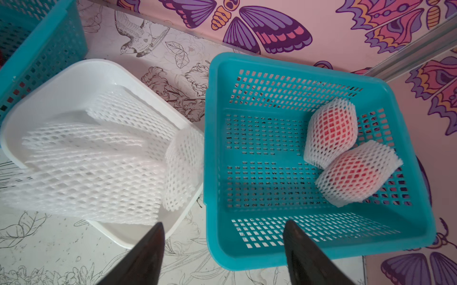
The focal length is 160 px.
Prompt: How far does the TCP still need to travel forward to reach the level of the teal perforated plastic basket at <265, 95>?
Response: 25.1 cm

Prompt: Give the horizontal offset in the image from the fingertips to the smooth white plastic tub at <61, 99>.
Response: 23.5 cm to the left

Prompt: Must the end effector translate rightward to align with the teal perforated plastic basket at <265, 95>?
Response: Yes

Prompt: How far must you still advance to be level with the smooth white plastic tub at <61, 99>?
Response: 16.4 cm

